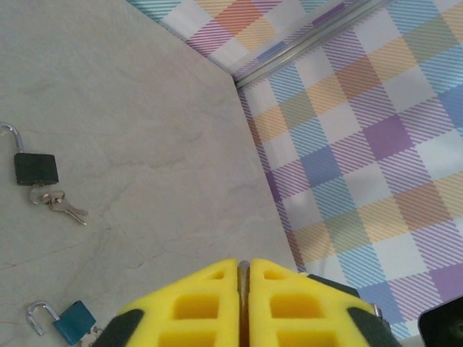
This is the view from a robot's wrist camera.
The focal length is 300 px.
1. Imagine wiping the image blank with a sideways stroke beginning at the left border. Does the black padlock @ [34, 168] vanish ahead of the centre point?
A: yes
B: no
A
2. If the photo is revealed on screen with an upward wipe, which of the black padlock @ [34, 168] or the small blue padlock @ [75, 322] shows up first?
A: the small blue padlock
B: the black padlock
A
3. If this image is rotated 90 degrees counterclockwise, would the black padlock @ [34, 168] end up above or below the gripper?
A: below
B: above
A
